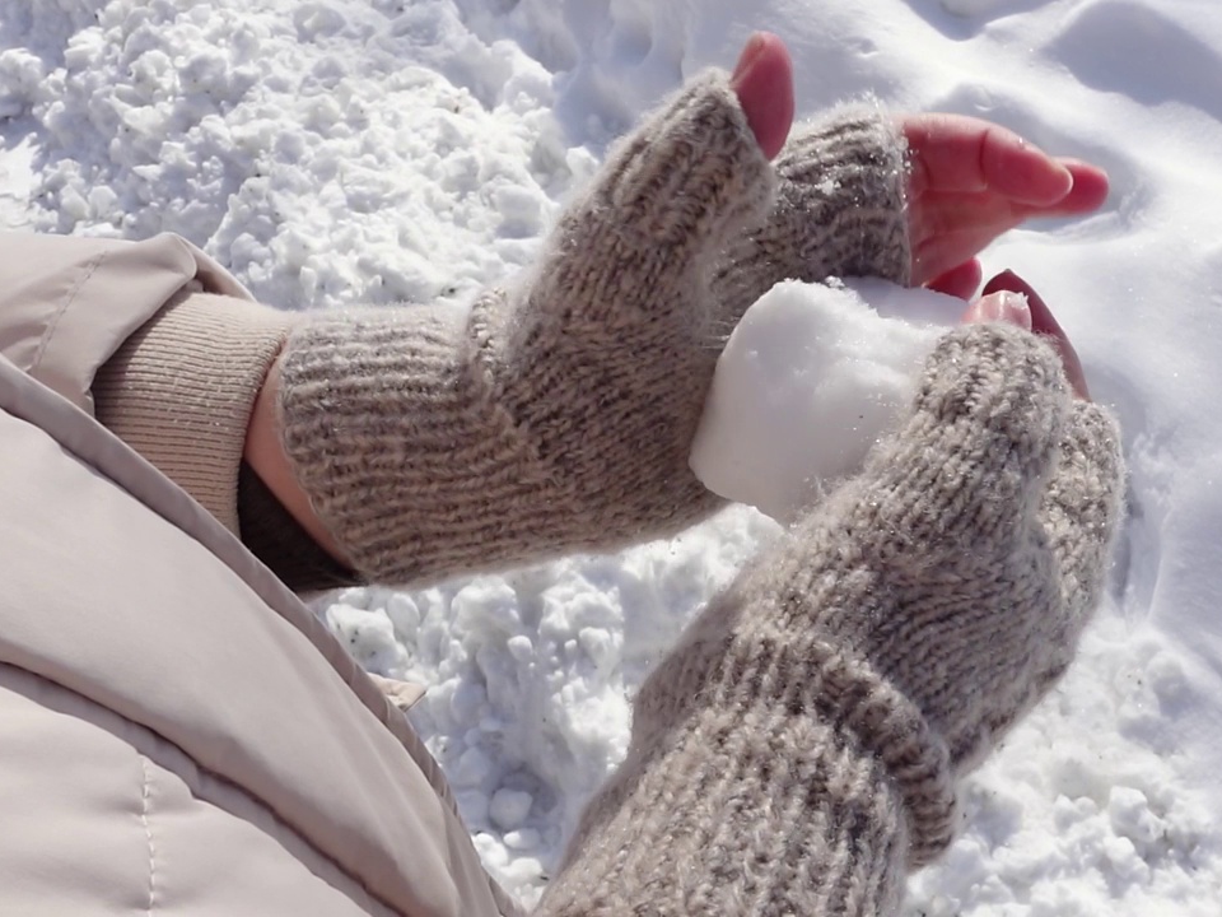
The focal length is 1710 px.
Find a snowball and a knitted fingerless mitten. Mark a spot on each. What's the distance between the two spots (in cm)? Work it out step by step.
Snowball: at (811, 389), depth: about 43.8 cm
Knitted fingerless mitten: at (582, 352), depth: about 43.8 cm
Offset across the image: about 6.0 cm
Depth offset = 43.8 - 43.8 = 0.0 cm
Total distance = sqrt(offset across the image^2 + depth offset^2) = sqrt(6.0^2 + 0.0^2) = 6.0 cm
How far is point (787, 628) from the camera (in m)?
0.39
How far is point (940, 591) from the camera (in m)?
0.40
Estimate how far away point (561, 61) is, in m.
0.66
